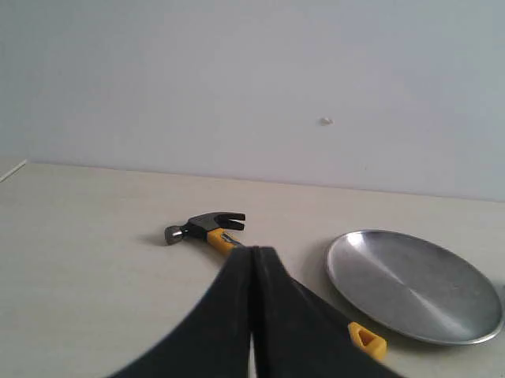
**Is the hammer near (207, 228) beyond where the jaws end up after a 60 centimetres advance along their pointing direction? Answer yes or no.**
No

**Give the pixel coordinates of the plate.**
(412, 284)

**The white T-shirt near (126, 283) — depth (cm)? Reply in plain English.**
I don't see a white T-shirt.

